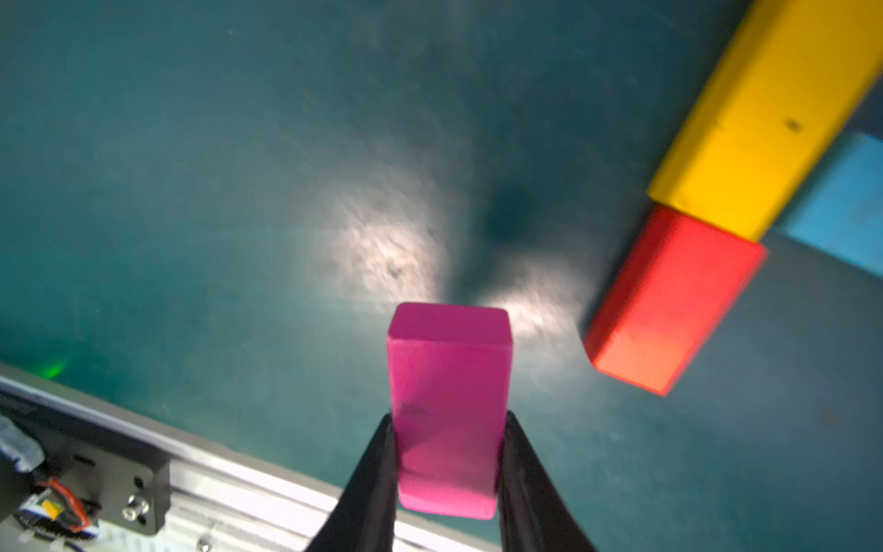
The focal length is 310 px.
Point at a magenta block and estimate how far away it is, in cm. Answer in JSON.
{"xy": [449, 346], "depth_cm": 7.0}
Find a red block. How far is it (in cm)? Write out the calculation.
Position in the image: (688, 269)
Edges: (627, 381), (713, 226)
Span in pixels = sqrt((713 - 627)^2 + (381 - 226)^2) = 177 px
Actual span ≈ 5.8 cm
Distance from the camera = focal length * actual span / span in pixels = 310 * 5.8 / 177 = 10.2 cm
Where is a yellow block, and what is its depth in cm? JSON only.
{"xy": [801, 62], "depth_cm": 8.4}
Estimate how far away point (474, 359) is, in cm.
7.0
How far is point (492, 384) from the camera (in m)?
0.073
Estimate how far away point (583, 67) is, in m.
0.101
